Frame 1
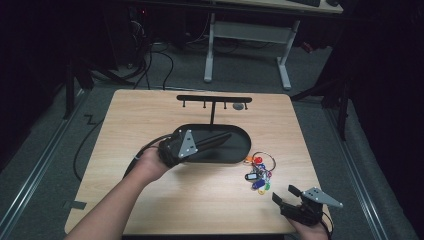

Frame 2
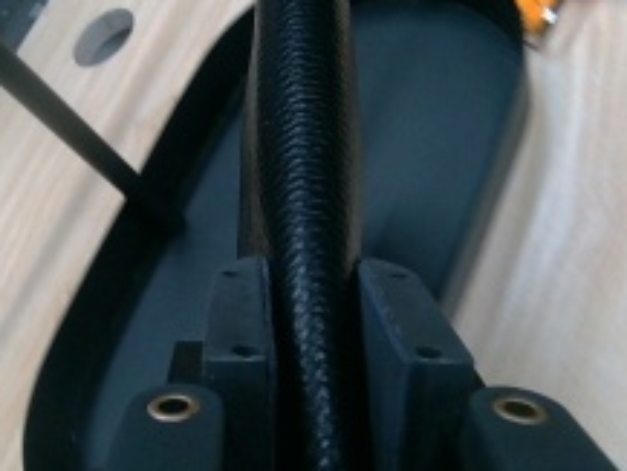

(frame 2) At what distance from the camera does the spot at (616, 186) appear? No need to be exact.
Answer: Roughly 24 cm.
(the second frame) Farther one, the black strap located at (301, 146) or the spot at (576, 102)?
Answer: The spot at (576, 102) is more distant.
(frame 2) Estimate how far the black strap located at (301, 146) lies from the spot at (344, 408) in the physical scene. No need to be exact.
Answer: Best guess: 5 cm.
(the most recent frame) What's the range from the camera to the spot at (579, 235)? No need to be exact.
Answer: Somewhere near 24 cm.
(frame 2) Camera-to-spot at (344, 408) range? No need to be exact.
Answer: It's about 9 cm away.
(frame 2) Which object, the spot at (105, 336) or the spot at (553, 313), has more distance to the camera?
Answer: Probably the spot at (105, 336).
